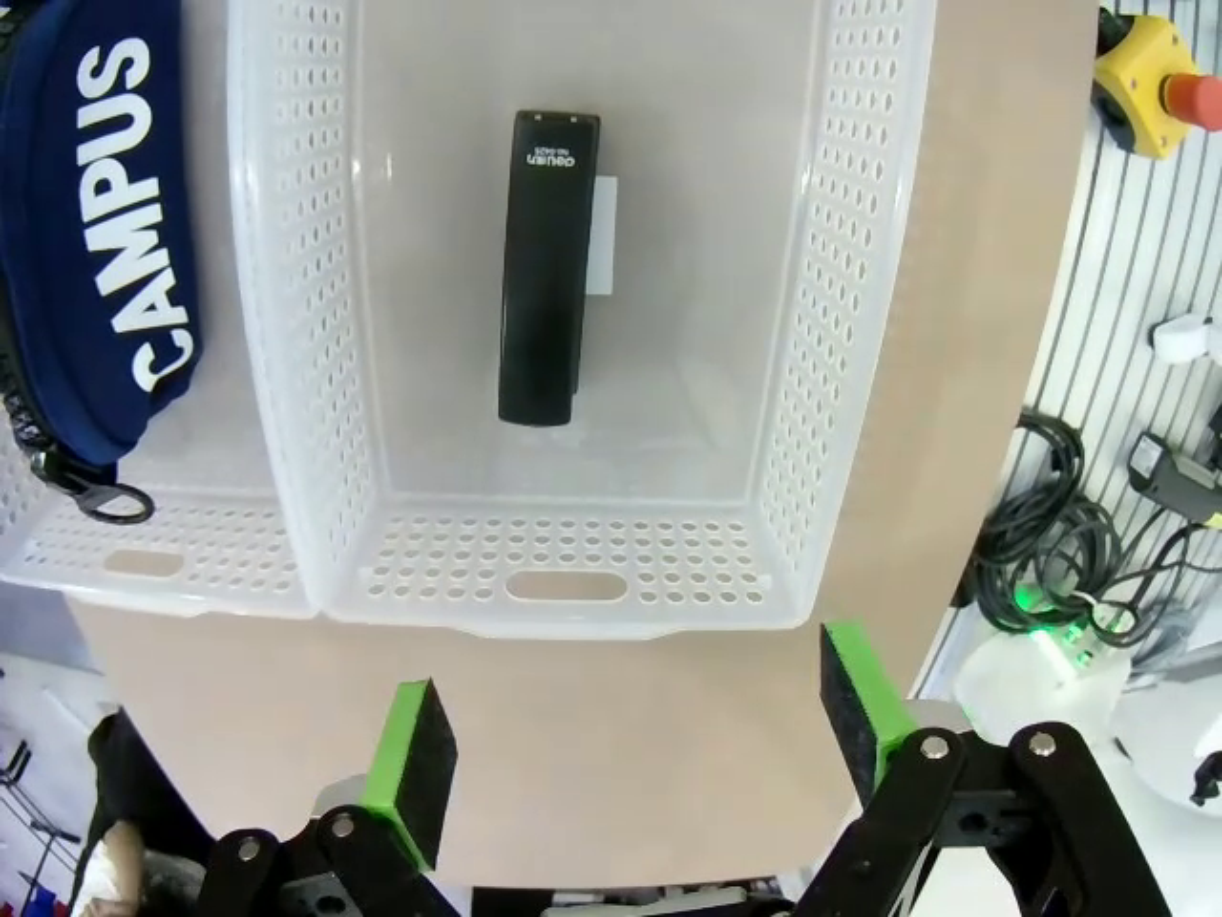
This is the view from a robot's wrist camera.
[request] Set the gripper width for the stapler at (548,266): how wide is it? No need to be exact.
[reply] 3 centimetres.
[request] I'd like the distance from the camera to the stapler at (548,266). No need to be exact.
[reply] 24 centimetres.
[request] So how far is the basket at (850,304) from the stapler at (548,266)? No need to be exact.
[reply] 11 centimetres.
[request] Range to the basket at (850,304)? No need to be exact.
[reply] 24 centimetres.
